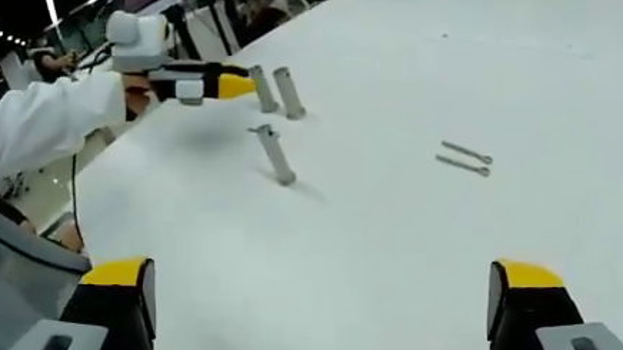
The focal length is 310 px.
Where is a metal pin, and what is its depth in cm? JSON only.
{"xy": [283, 80], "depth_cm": 35.2}
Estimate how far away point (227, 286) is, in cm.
20.8
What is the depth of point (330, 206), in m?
0.248
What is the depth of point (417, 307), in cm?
15.6
